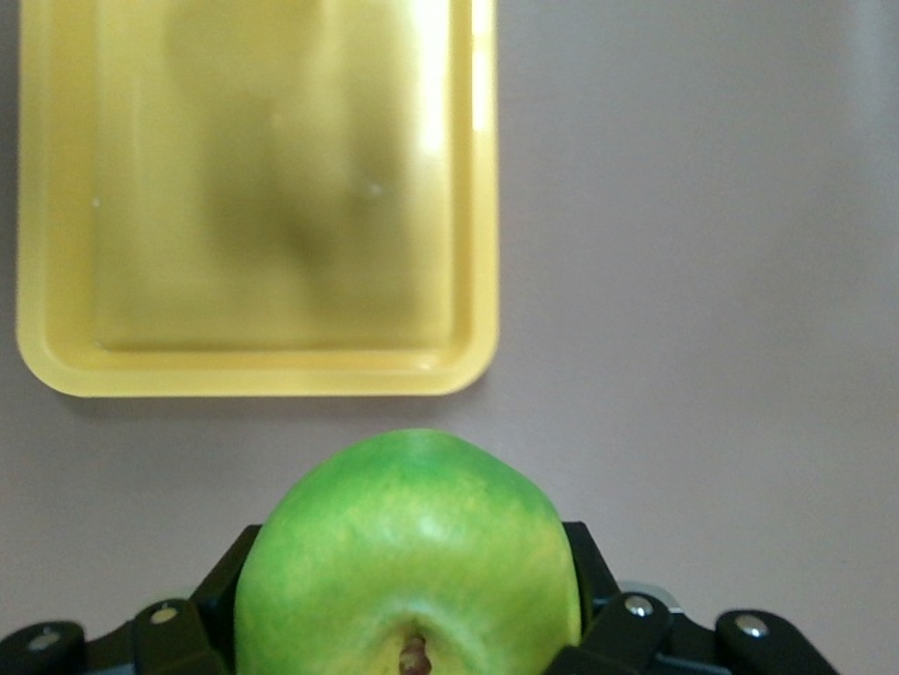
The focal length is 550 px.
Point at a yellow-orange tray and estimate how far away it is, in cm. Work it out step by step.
Location: (253, 370)
Edges: (18, 198), (497, 198)
Span in pixels = 497 - 18 = 479 px
Actual span ≈ 26.0 cm
Depth = focal length * actual span / span in pixels = 550 * 26.0 / 479 = 29.9 cm
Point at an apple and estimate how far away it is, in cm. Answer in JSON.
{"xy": [406, 543], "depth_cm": 10.7}
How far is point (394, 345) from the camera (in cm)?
32.8
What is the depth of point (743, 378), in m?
0.34
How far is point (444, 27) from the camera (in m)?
0.34
